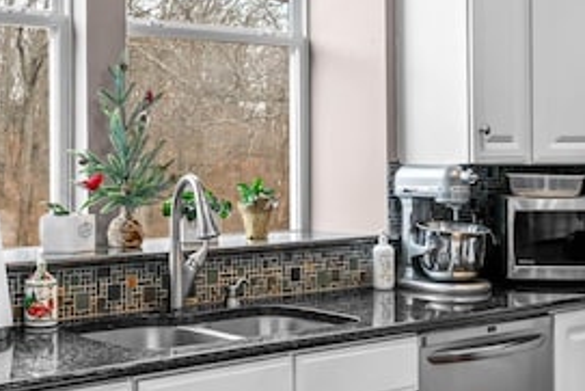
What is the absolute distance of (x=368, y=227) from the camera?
3.67 m

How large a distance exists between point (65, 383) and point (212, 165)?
1.53 metres

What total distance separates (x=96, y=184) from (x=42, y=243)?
235 mm

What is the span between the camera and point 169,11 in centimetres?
334

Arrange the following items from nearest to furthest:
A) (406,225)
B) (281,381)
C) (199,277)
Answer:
1. (281,381)
2. (199,277)
3. (406,225)

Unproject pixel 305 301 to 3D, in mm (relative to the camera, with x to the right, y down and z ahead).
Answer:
(38, 330, 3175)

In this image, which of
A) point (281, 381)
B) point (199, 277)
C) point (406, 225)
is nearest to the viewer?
point (281, 381)

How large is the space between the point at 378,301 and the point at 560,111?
3.25ft

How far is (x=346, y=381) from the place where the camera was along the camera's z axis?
263cm

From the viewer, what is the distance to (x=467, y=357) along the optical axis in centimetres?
294

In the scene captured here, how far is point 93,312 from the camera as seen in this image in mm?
2766

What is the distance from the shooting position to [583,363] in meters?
3.32

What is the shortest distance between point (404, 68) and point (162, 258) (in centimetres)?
122

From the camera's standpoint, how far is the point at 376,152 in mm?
3611

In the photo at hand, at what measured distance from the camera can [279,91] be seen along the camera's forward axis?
147 inches

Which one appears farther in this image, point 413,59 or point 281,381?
point 413,59

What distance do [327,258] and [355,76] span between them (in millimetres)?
712

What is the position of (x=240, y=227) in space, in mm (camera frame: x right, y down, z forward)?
(-184, 113, 3544)

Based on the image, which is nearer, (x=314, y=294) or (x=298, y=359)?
(x=298, y=359)

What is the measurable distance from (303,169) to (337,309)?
35.9 inches

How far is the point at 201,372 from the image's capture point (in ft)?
7.54

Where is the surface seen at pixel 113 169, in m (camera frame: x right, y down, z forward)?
(-0.53, -0.08, 2.96)
